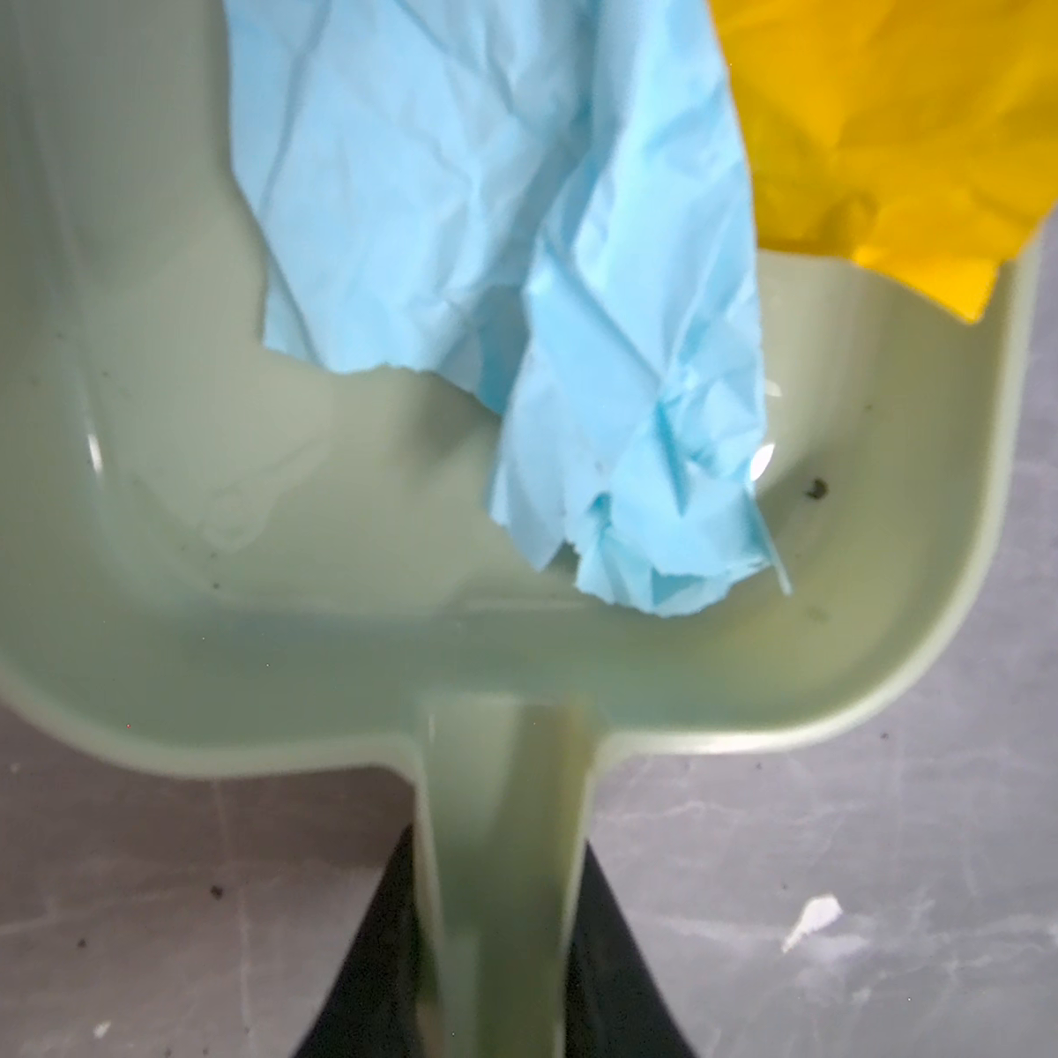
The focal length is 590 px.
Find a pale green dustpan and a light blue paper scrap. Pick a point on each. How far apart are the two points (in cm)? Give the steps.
Pale green dustpan: at (210, 560), depth ~ 8.3 cm
Light blue paper scrap: at (492, 167), depth ~ 7.2 cm
Difference in the image plane ~ 6.0 cm
Depth difference = 8.3 - 7.2 = 1.1 cm
Total distance = sqrt(difference in the image plane**2 + depth difference**2) = sqrt(6.0**2 + 1.1**2) = 6.1 cm
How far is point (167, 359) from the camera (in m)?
0.078
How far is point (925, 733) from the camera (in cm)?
10.8
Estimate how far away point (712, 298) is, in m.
0.070
